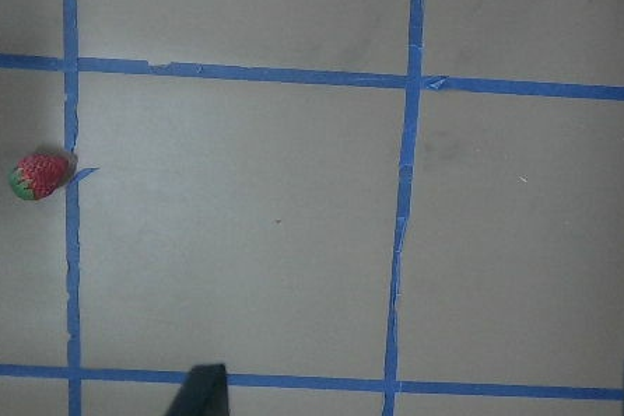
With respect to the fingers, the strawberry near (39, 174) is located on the left.
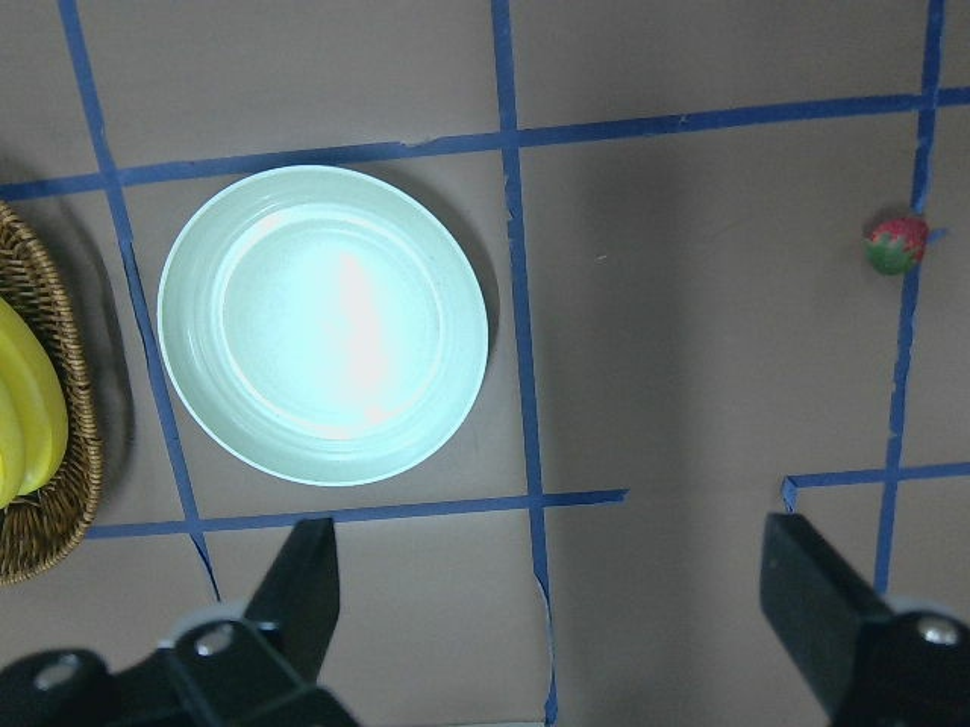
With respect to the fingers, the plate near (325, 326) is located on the left.
